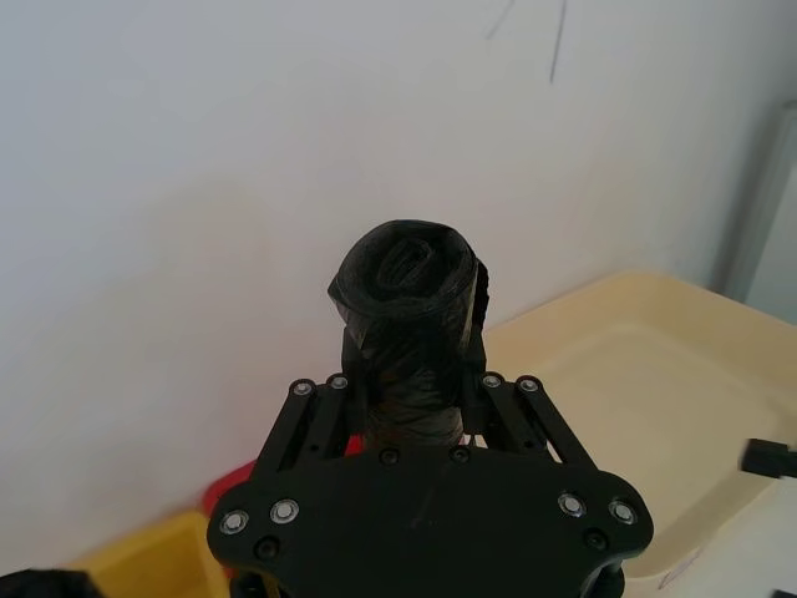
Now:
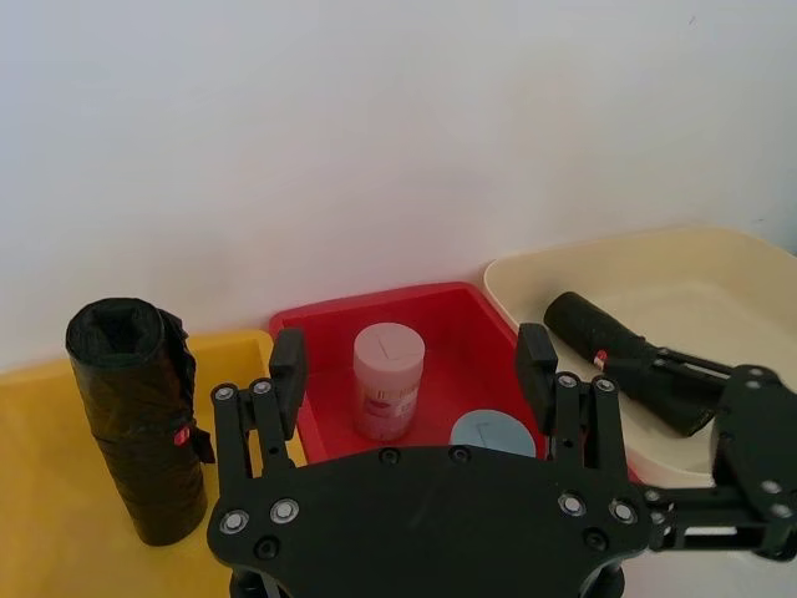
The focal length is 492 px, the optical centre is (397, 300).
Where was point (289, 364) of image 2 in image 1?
moved
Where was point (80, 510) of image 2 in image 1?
out of view
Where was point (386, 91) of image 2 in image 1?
[253, 254]
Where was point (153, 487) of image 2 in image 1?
out of view
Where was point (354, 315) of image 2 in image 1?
hidden
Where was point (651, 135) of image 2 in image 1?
[534, 209]
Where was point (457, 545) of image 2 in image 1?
on the gripper
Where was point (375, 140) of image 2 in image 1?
[255, 300]
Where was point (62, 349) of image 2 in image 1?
out of view
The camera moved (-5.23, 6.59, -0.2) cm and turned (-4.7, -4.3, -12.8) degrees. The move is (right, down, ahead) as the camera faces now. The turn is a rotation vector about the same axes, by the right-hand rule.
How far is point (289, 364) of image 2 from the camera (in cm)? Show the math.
Match in image 1: it moved, so can't triangulate
Estimated depth ≈ 16.0 cm
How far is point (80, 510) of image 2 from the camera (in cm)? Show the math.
Match in image 1: out of view, so can't triangulate
Estimated depth ≈ 32.2 cm
